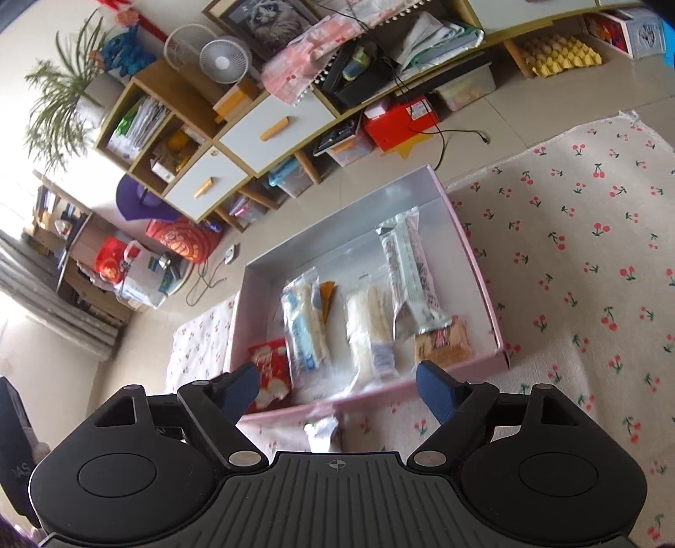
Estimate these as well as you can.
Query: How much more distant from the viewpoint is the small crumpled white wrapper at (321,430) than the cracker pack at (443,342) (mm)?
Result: 40
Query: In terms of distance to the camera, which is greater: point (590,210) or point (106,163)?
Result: point (106,163)
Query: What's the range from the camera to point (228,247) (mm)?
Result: 1373
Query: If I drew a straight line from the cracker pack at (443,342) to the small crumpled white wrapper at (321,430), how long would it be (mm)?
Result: 122
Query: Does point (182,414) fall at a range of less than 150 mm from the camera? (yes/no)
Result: yes
